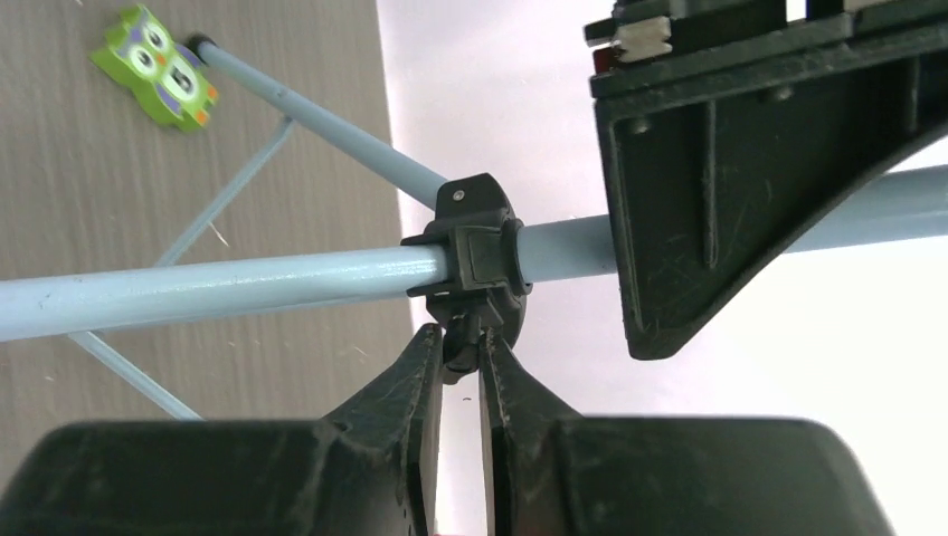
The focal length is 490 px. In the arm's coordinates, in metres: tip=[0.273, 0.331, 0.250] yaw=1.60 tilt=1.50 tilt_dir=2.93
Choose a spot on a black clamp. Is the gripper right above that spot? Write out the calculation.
Black clamp: at (479, 300)
Where the gripper would land: left of the image
Gap right in the image ≈ -0.005 m (measured parallel to the ground, though from here the point appears right of the landing spot)
Gap up in the image ≈ 0.007 m
Image right, in the arm's axes = (cos(yaw), sin(yaw)) = (cos(1.60), sin(1.60)) = (-0.029, 1.000)
Image up, in the arm's axes = (-sin(yaw), cos(yaw)) = (-1.000, -0.029)
Move = gap right × image right + gap up × image up = -0.005 × (-0.029, 1.000) + 0.007 × (-1.000, -0.029) = (-0.007, -0.005) m
New position = tip + move = (0.273, 0.331) + (-0.007, -0.005) = (0.266, 0.326) m
Length of the move = √((-0.007)² + (-0.005)²) = 0.009 m
Lined up (within 0.02 m)? 0.009 < 0.02, so yes
